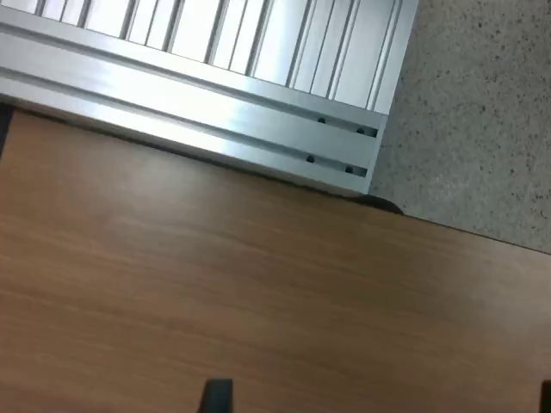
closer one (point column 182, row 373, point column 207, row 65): Point column 207, row 65
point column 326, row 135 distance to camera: 37.3 centimetres
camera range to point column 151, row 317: 42.7 centimetres
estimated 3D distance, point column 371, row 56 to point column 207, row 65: 12.1 centimetres
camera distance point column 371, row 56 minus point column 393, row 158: -81.0 centimetres
